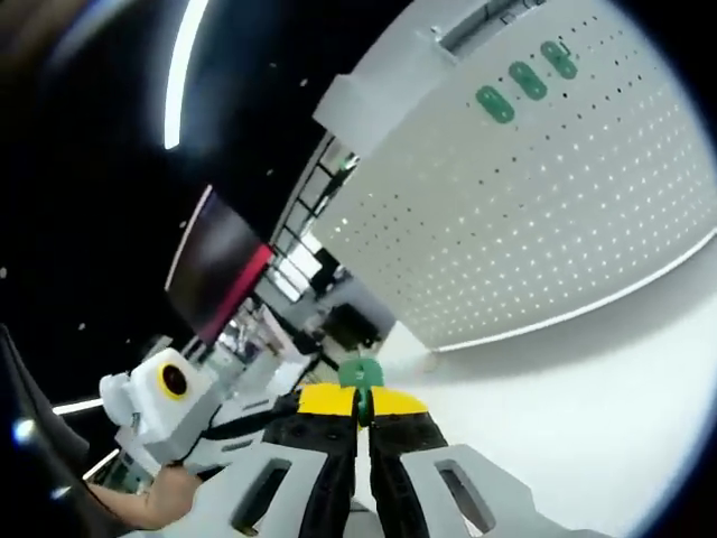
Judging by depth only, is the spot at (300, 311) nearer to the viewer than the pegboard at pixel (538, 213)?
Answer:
No
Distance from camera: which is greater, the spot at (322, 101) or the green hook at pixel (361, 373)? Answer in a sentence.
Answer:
From the camera's viewpoint, the farther of the spot at (322, 101) and the green hook at pixel (361, 373) is the spot at (322, 101).
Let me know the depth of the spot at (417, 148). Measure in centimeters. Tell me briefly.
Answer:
The spot at (417, 148) sits 24.6 centimeters from the camera.
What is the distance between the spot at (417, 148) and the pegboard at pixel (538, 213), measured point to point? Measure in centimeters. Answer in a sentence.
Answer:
As the crow flies, the spot at (417, 148) to the pegboard at pixel (538, 213) is 16.4 centimeters.
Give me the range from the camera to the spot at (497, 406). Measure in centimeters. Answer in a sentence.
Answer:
In camera coordinates, the spot at (497, 406) has a depth of 26.8 centimeters.
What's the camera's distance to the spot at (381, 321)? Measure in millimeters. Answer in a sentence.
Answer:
The estimated depth of the spot at (381, 321) from the camera is 2689 millimeters.
